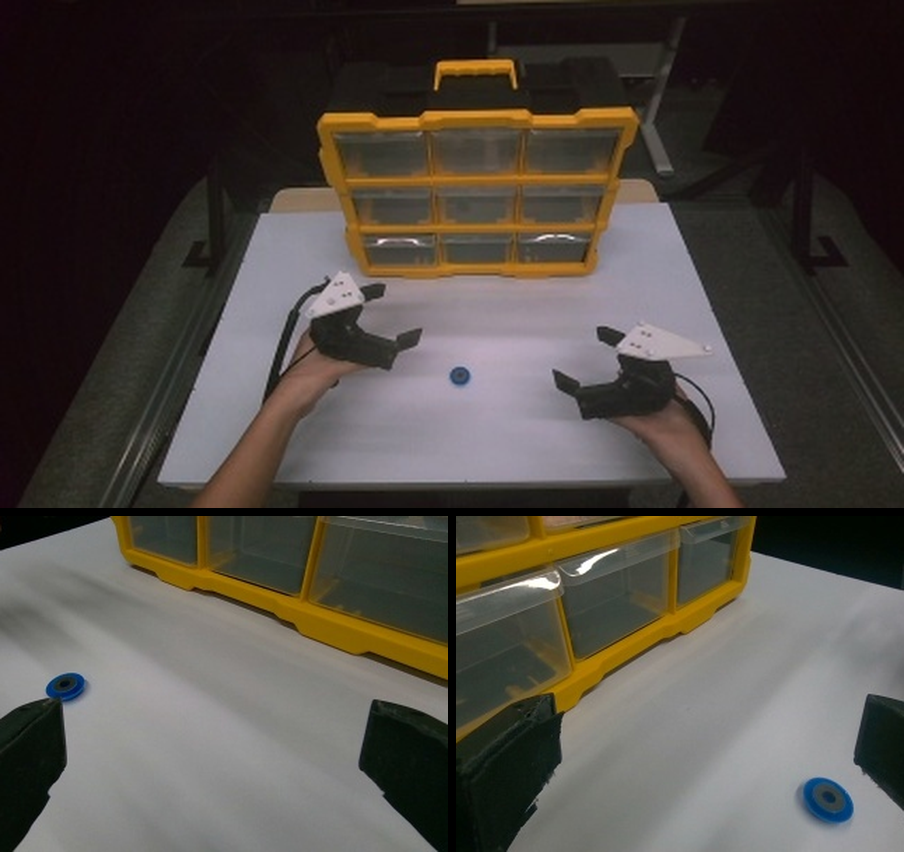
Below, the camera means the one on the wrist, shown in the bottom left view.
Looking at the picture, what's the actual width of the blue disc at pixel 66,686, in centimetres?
3.0cm

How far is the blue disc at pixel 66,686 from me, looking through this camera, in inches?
9.3in

